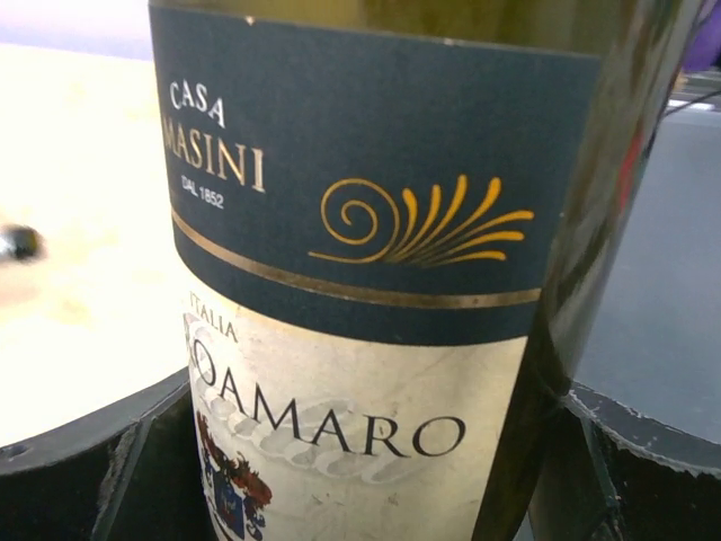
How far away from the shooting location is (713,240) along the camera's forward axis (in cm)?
49.1

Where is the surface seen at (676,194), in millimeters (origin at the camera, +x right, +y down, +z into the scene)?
(369, -89, 533)

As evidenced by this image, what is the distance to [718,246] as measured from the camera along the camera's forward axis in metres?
0.487

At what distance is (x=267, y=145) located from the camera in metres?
0.052

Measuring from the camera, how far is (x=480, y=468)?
7.1 cm

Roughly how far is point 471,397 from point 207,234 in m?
0.040

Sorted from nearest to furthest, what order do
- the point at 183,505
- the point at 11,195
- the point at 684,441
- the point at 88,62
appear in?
the point at 684,441 < the point at 183,505 < the point at 11,195 < the point at 88,62

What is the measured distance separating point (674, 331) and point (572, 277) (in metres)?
0.447

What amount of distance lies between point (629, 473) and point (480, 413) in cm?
2.6

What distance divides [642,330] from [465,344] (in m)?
0.437

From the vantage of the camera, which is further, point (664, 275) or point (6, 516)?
point (664, 275)

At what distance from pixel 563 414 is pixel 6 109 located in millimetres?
693

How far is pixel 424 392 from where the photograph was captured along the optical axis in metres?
0.062

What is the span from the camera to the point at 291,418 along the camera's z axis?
0.216 feet

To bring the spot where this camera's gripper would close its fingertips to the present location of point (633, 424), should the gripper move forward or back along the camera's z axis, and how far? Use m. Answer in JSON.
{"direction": "back", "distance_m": 0.065}

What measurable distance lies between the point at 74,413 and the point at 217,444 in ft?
1.173

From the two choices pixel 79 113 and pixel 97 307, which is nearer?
pixel 97 307

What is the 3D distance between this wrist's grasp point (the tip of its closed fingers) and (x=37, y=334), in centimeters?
37.2

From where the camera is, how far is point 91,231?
47.7cm

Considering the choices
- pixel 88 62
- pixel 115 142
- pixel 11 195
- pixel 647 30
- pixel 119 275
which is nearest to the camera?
pixel 647 30

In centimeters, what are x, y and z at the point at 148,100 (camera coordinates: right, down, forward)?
(-25.5, -20.5, 60.6)

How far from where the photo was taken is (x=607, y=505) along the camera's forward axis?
7.4cm

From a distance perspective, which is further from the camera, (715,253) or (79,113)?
(79,113)

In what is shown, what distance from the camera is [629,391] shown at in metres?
0.383

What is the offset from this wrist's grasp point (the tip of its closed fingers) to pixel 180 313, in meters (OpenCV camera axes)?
(-0.157, 0.012, 0.278)

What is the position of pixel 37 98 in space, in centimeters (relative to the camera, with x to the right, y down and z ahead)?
(-37.7, -20.1, 59.7)

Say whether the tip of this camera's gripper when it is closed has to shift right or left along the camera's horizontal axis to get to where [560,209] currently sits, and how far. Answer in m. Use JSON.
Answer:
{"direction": "right", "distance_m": 0.019}
